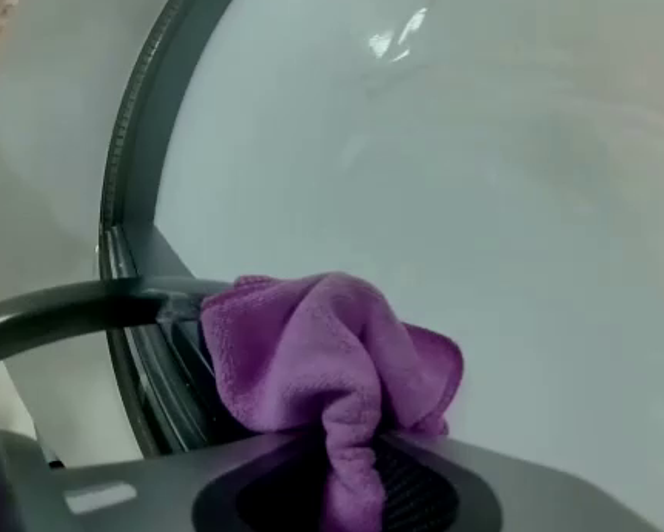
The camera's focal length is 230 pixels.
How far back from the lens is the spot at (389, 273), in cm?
Approximately 11.6cm
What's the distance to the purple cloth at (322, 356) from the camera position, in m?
Approximately 0.082m
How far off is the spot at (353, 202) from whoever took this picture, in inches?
Approximately 5.1in
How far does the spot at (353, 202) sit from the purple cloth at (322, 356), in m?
Approximately 0.086m
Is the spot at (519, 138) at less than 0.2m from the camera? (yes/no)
Yes
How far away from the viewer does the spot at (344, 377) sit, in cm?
Approximately 7.8cm
